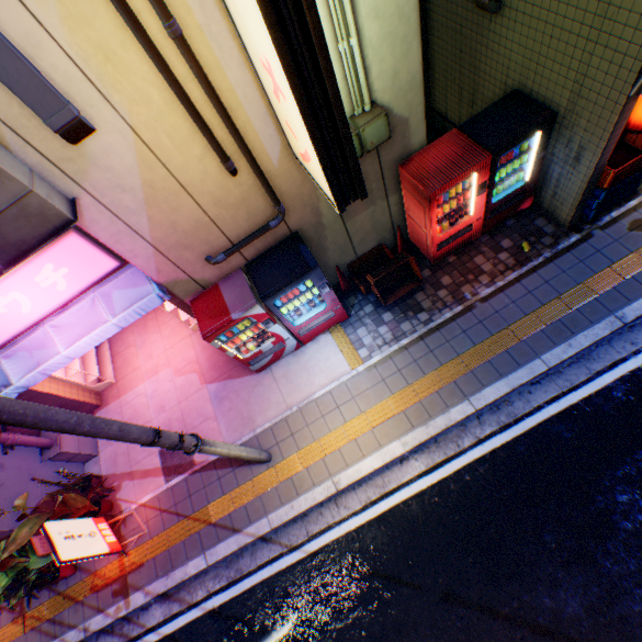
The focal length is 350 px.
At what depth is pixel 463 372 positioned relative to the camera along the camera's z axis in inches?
249

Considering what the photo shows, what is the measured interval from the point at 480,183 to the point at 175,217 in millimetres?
4904

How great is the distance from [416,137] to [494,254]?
2828mm

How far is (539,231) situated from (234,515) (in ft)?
26.3

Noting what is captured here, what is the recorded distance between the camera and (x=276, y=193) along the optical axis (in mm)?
5400

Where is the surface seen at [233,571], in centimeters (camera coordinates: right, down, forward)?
(-160, 453, 631)

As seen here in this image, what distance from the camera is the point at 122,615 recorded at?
6.39 metres

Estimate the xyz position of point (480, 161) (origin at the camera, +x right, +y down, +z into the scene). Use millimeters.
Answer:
(2467, -2474, 5536)

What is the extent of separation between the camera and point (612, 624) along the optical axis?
469cm

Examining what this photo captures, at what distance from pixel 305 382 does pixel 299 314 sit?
144cm

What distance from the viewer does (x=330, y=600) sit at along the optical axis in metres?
5.70

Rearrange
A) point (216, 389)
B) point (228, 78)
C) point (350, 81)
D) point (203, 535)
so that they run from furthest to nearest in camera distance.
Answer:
point (216, 389) → point (203, 535) → point (350, 81) → point (228, 78)

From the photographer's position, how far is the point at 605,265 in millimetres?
6354

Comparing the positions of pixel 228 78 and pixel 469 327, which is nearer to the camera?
pixel 228 78

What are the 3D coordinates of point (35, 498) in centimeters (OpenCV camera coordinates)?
(-551, 343, 662)

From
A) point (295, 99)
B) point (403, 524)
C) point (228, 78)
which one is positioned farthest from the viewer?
point (403, 524)

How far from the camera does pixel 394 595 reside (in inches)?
216

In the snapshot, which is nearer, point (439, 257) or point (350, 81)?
point (350, 81)

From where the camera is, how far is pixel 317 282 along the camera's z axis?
6.01 meters

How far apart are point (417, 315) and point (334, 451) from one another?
3.08 m

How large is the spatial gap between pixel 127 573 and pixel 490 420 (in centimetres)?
735

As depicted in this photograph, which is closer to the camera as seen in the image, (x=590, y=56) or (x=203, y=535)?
(x=590, y=56)

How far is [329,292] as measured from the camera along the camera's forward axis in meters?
6.40
